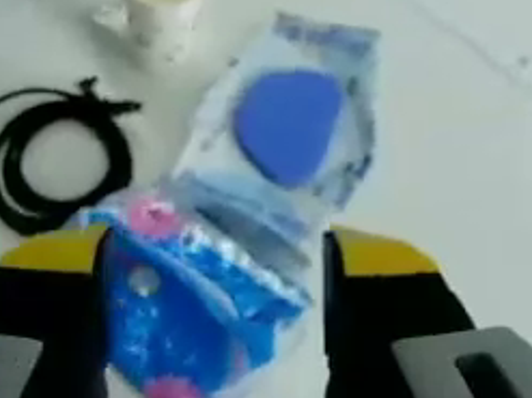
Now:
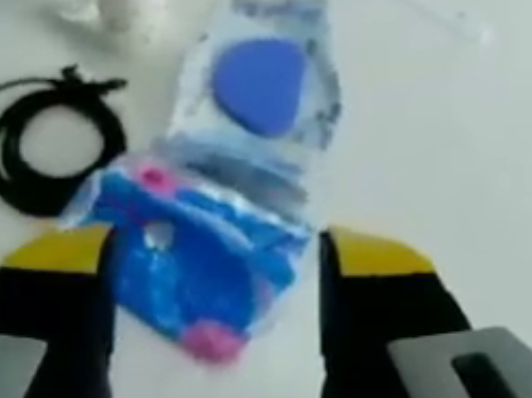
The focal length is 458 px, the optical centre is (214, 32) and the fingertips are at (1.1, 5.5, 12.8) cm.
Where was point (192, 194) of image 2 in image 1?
[187, 243]
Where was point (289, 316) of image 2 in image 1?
[266, 385]
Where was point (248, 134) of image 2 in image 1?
[264, 180]
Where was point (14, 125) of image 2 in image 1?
[18, 137]
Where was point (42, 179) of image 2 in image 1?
[40, 201]
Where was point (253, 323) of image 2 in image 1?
[224, 389]
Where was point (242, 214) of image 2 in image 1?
[236, 270]
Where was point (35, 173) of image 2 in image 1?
[34, 193]
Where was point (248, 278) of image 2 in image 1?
[227, 343]
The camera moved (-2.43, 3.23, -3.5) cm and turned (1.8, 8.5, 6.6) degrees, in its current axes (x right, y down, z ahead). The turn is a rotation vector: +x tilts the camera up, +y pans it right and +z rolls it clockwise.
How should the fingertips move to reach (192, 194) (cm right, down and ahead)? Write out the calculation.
Same point in image 1: (187, 243)
Lens distortion: too large to triangulate
Depth by eye ≈ 28.3 cm
Right of the camera ≈ -1.4 cm
Down from the camera ≈ 10.5 cm
Offset = (right, down, depth) − fingertips = (-1.4, 10.5, 28.3) − (1.1, 5.5, 12.8) = (-2.5, 5.0, 15.5) cm
Between the fingers? no
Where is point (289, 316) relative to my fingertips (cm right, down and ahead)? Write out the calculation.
Same point in image 1: (266, 385)
Lens distortion: too large to triangulate
Depth by eye ≈ 23.0 cm
Right of the camera ≈ 4.5 cm
Down from the camera ≈ 16.8 cm
Offset = (right, down, depth) − fingertips = (4.5, 16.8, 23.0) − (1.1, 5.5, 12.8) = (3.4, 11.3, 10.2) cm
Between the fingers? no
